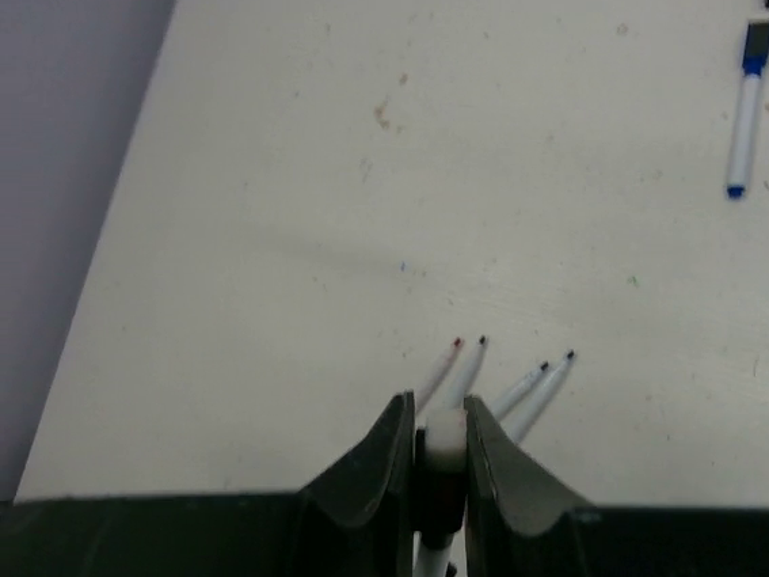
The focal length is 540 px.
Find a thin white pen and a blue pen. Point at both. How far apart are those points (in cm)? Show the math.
Thin white pen: at (444, 363), depth ≈ 36.0 cm
Blue pen: at (757, 44), depth ≈ 30.0 cm
Difference in the image plane ≈ 25.7 cm
Depth difference = 36.0 - 30.0 = 6.0 cm
Straight-line distance = √(difference in the image plane² + depth difference²) = √(25.7² + 6.0²) = 26.4 cm
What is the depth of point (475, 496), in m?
0.093
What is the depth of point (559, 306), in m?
0.335
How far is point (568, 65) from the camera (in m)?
0.358
